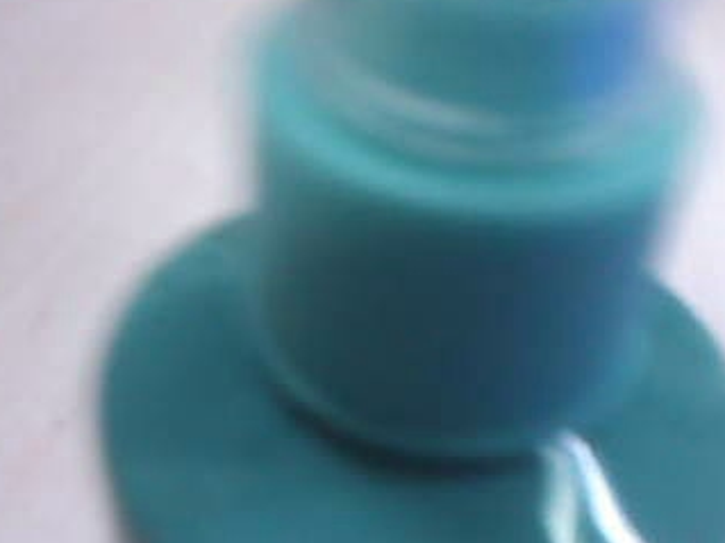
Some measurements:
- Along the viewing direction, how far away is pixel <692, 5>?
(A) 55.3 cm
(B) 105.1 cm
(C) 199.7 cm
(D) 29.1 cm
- D
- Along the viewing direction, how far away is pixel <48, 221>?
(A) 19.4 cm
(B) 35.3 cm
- A
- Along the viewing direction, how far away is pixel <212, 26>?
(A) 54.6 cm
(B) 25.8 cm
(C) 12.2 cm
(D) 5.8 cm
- B
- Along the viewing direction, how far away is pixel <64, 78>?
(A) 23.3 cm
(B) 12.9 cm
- A
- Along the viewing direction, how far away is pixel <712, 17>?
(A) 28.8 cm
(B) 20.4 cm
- A
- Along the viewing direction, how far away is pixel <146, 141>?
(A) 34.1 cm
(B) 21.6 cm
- B
